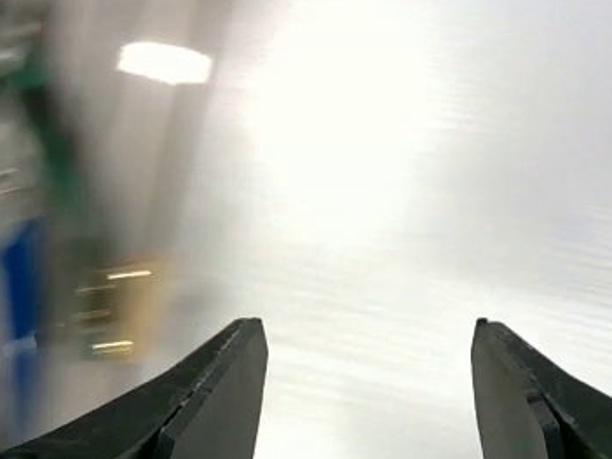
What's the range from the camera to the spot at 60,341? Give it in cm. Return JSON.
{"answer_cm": 28.0}

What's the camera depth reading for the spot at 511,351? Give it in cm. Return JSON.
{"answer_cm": 11.6}

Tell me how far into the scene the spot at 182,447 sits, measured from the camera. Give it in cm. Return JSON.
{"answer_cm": 8.9}

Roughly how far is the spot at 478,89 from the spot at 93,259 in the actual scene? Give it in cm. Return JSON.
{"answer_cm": 16.3}

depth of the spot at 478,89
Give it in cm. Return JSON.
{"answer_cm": 25.5}

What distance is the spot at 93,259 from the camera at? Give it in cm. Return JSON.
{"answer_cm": 27.7}

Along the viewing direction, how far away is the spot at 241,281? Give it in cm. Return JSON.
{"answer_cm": 26.9}

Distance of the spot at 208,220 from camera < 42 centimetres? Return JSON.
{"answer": true}

